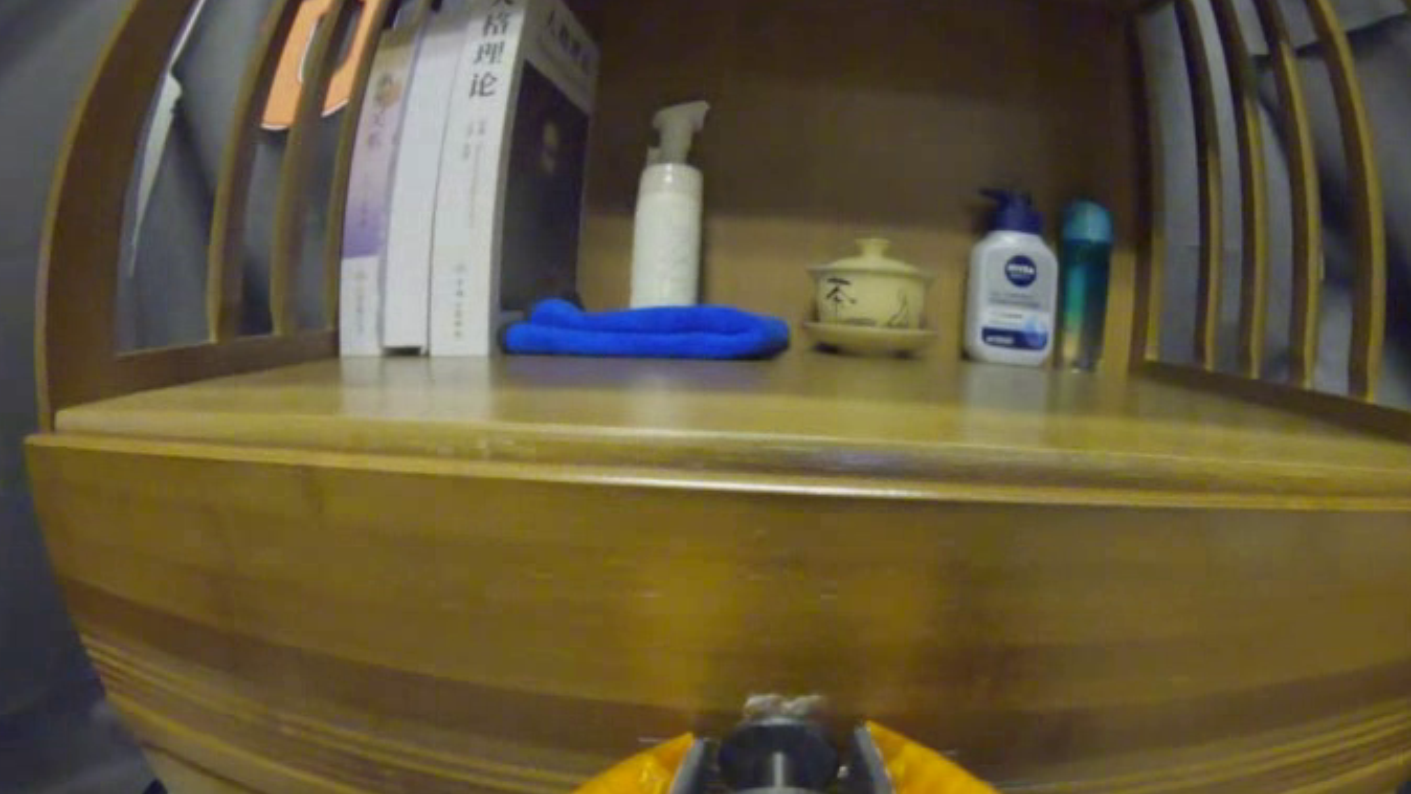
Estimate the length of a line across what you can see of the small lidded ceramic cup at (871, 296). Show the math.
Real size ≈ 7.2 cm
Endpoints: (811, 292), (928, 300)
Size in the image = √((928 − 811)² + (300 − 292)²) = 117 px
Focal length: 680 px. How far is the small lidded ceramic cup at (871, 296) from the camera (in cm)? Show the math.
Distance = focal length × real size ÷ size in the image = 680 × 7.2 ÷ 117 = 41.8 cm
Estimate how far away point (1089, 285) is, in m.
0.436
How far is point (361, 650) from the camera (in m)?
0.134
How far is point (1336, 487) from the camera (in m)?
0.126
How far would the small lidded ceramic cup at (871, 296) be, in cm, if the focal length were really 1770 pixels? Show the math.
Distance = focal length × real size ÷ size in the image = 1770 × 7.2 ÷ 117 = 108.9 cm
